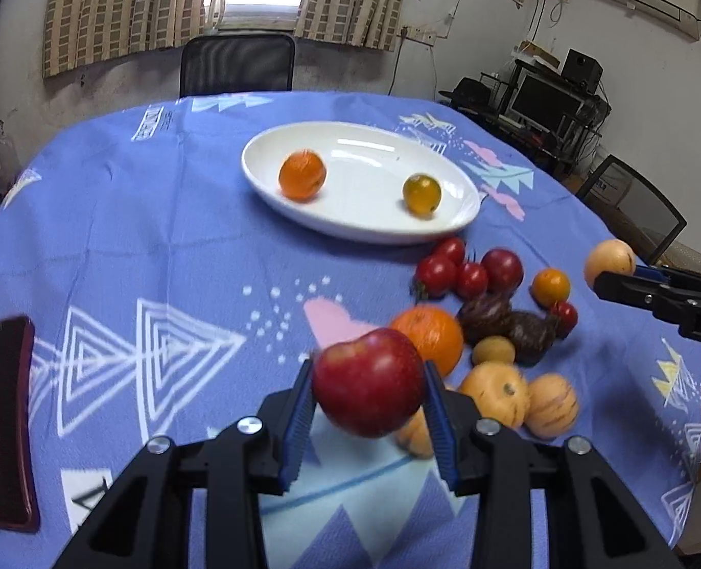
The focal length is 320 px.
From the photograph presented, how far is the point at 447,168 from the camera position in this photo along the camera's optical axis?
35.9 cm

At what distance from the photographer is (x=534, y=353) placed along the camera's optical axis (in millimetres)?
191

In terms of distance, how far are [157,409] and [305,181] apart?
8.28 inches

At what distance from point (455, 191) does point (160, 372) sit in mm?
335

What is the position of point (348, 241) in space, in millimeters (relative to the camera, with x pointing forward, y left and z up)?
(255, 2, 35)

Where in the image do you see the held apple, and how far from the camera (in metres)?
(368,380), 0.097 metres

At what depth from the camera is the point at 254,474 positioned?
0.202ft

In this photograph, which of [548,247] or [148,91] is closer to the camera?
[548,247]

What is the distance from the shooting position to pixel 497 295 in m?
0.204

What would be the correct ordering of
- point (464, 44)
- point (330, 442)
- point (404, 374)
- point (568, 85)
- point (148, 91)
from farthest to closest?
1. point (464, 44)
2. point (568, 85)
3. point (148, 91)
4. point (330, 442)
5. point (404, 374)

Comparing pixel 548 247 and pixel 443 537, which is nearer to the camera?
pixel 443 537

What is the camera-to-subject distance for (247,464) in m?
0.062

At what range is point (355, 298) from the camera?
8.66 inches

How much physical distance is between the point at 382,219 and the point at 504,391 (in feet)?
0.610

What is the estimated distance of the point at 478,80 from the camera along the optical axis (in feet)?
4.734

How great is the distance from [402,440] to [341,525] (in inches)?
2.12

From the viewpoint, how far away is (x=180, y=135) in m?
0.362

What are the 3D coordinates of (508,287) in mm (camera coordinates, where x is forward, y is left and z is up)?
(234, -129, -2)
